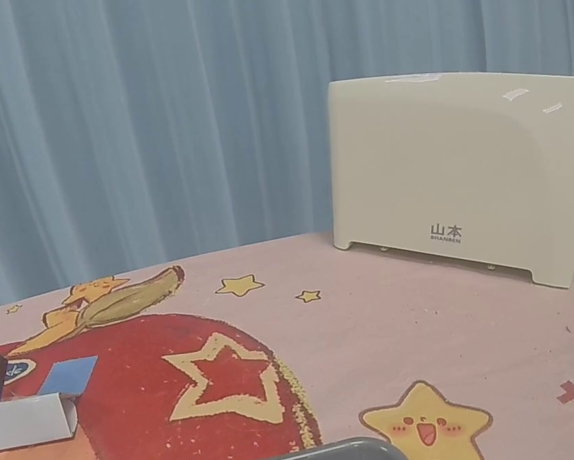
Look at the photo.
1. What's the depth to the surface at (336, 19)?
89.5 centimeters
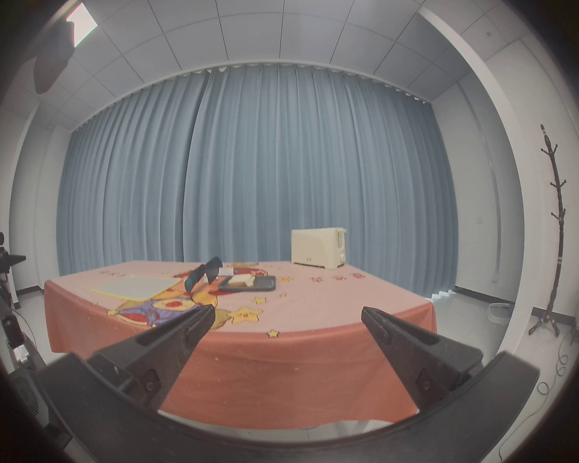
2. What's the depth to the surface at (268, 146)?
127.7 centimeters
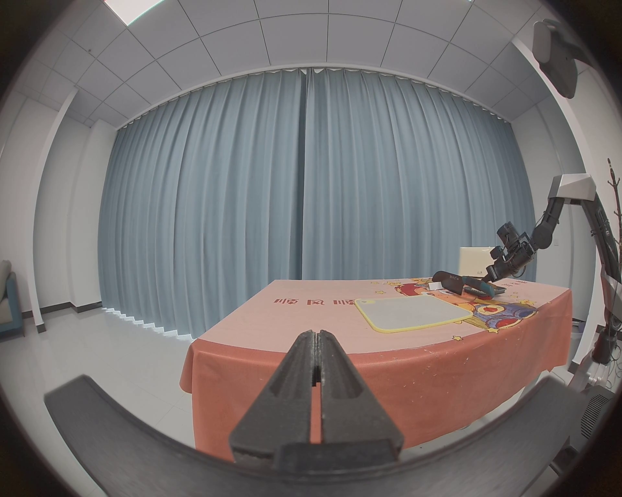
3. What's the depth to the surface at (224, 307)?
131.0 centimeters
